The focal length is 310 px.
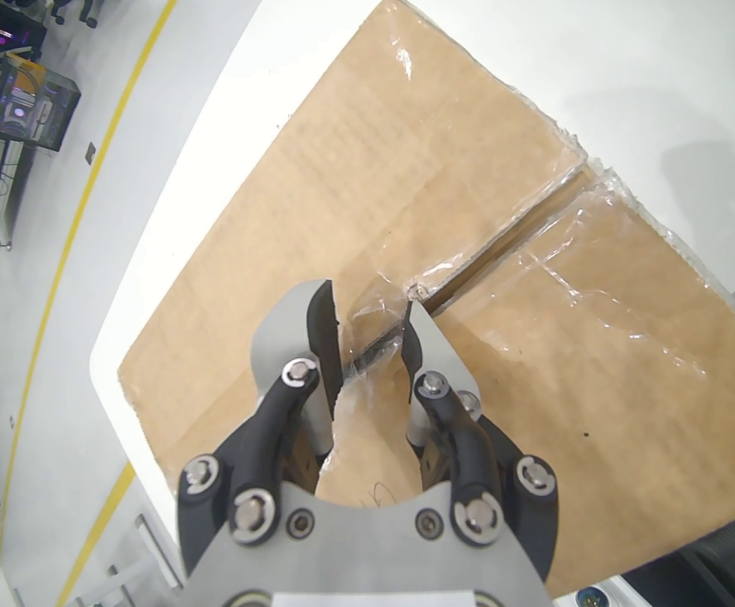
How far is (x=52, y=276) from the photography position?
6.708ft

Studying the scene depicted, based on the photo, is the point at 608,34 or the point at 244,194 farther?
the point at 608,34

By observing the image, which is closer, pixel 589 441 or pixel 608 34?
pixel 589 441

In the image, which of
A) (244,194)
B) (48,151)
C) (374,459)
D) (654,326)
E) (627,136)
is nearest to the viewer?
(654,326)

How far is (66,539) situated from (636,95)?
378.5cm

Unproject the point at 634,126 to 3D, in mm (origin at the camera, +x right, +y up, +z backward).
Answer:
(209, 139, -222)

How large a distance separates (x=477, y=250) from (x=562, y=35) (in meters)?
0.272

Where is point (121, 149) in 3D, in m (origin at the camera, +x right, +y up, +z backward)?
(-1.397, 0.872, -1.656)

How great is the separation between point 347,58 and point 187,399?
214mm

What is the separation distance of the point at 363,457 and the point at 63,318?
2771 millimetres

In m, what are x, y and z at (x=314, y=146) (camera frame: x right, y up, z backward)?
(-0.026, 0.077, -0.150)

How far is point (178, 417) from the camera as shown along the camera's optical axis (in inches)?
7.73

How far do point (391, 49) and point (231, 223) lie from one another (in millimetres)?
119

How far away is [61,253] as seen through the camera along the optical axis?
1.981 meters

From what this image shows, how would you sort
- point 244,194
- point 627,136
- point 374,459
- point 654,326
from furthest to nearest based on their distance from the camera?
point 627,136 → point 244,194 → point 374,459 → point 654,326

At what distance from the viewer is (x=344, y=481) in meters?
0.140

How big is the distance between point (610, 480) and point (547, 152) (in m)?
0.116

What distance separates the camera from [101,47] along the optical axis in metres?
1.812

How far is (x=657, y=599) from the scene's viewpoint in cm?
39.0

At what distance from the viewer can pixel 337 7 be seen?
0.335 m

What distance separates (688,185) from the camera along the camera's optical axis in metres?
0.207

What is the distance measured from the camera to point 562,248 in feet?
0.342
